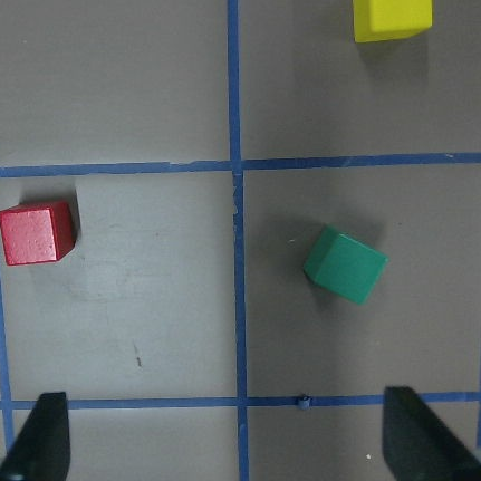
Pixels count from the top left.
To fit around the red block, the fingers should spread 63 mm.
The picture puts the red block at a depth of 435 mm.
